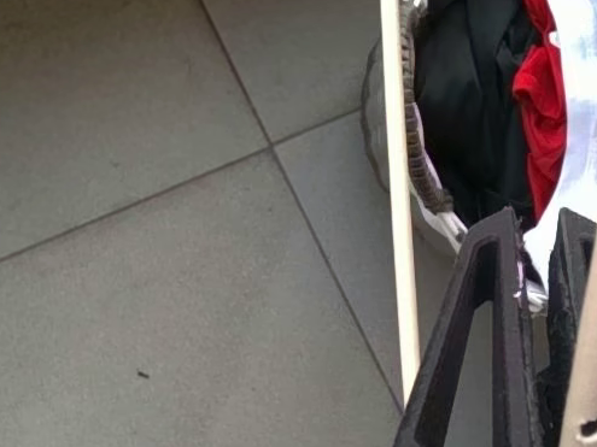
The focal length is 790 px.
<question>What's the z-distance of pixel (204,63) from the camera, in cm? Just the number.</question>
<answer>79.2</answer>
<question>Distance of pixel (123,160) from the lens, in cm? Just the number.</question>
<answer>76.8</answer>
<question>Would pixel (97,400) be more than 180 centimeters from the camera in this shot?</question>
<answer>no</answer>
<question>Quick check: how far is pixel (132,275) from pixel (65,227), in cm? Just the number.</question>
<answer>6.9</answer>
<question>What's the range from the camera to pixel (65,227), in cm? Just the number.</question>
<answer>75.2</answer>
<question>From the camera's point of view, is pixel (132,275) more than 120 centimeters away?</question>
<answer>no</answer>
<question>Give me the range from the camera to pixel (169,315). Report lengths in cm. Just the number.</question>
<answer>76.0</answer>
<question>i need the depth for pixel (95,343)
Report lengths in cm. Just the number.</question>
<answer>74.6</answer>
